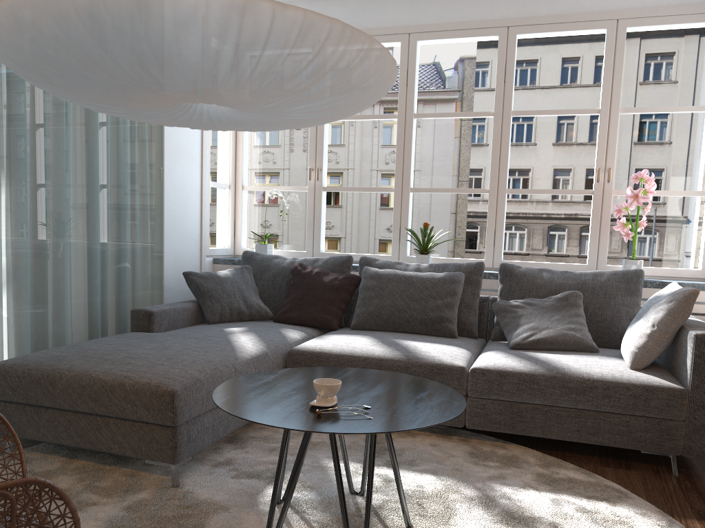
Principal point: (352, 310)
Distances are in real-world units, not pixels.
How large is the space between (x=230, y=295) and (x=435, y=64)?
5934cm

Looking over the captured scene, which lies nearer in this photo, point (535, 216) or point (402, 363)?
point (402, 363)

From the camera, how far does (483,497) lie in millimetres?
2382

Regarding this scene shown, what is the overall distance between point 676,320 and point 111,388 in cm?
249

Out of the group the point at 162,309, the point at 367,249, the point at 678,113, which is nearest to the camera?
the point at 162,309

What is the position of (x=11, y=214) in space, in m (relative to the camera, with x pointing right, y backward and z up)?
(-1.63, -2.91, 0.46)

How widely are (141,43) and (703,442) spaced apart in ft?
8.77

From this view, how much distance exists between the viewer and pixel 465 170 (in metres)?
57.9

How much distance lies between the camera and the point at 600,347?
137 inches

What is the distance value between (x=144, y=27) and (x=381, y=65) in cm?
78

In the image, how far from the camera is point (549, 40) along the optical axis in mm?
54018

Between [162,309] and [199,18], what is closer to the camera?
[199,18]

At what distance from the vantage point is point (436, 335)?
11.8 feet

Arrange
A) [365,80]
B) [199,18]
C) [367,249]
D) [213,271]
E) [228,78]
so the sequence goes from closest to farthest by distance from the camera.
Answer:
[199,18], [228,78], [365,80], [213,271], [367,249]

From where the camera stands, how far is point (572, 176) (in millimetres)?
54373

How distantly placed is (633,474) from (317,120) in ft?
6.76

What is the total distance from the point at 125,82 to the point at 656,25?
3.47m

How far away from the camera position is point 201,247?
4.49 meters

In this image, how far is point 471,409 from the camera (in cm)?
295

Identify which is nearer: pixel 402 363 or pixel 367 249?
pixel 402 363

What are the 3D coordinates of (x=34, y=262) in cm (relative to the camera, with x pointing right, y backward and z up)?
(-160, -306, 24)

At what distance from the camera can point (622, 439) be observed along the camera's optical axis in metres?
2.75

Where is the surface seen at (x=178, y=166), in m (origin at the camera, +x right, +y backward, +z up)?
(-1.19, -4.16, 0.98)
